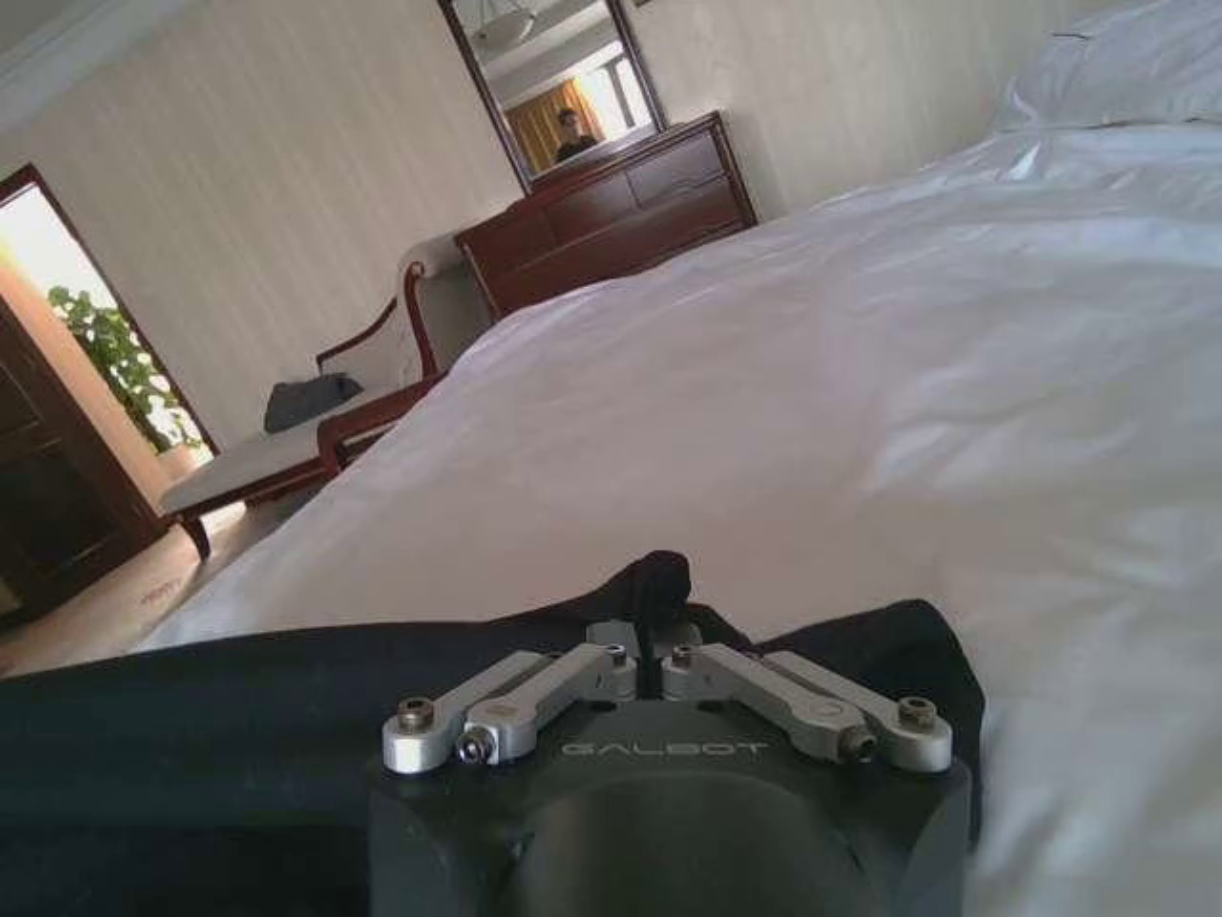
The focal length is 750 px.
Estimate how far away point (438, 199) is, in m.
3.487
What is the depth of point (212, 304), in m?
3.911
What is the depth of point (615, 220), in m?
2.943
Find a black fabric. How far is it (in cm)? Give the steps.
Position in the image: (294, 402)
Edge pixels: (266, 412), (351, 378)
Size in the image = sqrt((351 - 266)^2 + (412 - 378)^2) = 92 px
True size: about 44.9 cm
Depth = focal length * true size / size in the image = 750 * 44.9 / 92 = 366.0 cm
